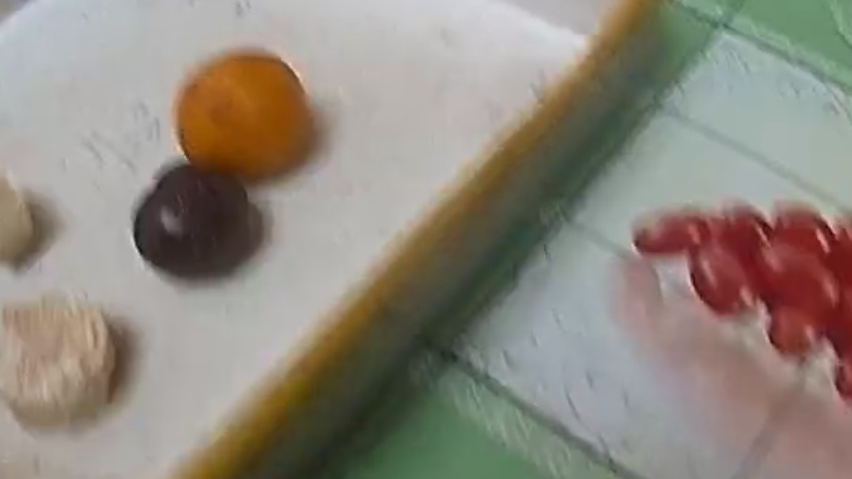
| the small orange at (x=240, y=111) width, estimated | 3 centimetres |
